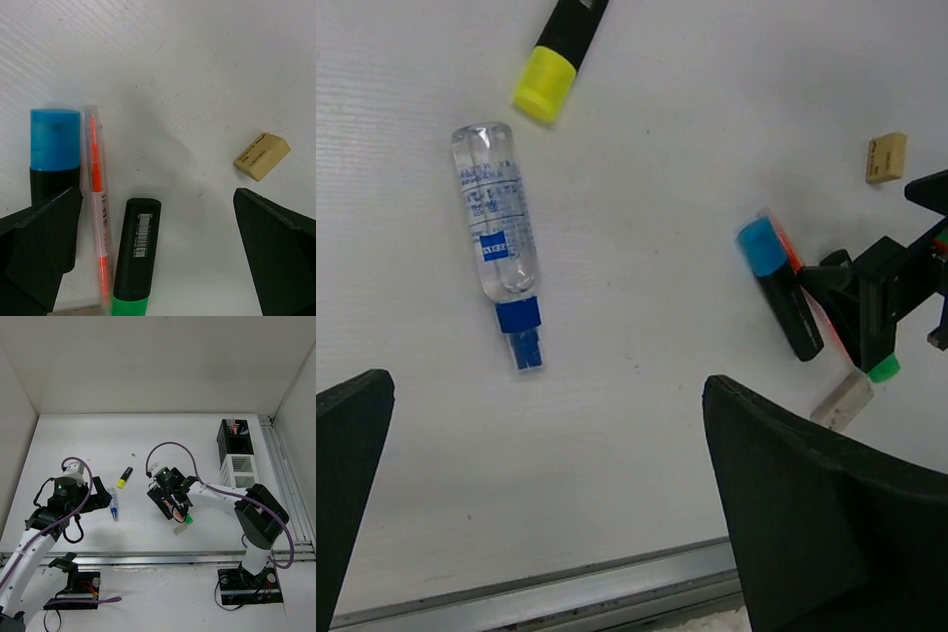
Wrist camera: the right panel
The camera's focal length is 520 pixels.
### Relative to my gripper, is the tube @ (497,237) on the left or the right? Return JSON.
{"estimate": "left"}

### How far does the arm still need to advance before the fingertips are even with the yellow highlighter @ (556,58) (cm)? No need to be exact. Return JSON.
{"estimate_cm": 21}

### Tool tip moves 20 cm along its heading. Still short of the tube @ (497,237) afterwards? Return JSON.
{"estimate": false}

